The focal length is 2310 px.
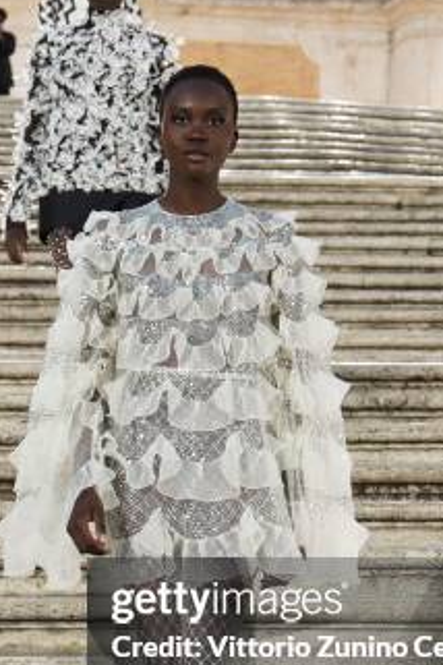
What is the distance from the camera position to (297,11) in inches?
1200

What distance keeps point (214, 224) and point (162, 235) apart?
112mm

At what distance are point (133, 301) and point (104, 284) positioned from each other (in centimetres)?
8

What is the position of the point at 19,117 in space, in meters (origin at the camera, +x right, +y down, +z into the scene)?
(-0.72, -0.77, 8.27)

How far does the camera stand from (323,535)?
15.8ft

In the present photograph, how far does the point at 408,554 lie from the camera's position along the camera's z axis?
23.0 ft

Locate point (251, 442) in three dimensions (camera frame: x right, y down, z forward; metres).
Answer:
(0.06, 0.23, 4.76)

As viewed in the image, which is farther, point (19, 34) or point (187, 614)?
point (19, 34)

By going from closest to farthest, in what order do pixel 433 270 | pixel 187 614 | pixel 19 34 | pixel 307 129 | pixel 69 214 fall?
pixel 187 614
pixel 69 214
pixel 433 270
pixel 307 129
pixel 19 34

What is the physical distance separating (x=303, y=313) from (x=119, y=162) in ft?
10.5

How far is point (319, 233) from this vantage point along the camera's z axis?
38.7 ft

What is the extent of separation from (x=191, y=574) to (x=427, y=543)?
8.58 ft

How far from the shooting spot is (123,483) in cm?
477

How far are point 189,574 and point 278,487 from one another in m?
0.27

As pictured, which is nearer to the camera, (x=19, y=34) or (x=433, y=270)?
(x=433, y=270)

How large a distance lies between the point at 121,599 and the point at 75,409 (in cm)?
41

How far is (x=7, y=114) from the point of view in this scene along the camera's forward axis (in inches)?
689

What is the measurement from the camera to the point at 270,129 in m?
17.5

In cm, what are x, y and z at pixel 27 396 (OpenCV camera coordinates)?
(-70, 23, 837)

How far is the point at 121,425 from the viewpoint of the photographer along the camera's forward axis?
4.81 metres

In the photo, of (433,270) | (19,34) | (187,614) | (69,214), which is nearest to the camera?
(187,614)

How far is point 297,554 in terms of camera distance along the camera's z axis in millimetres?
4752

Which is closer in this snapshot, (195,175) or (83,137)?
(195,175)
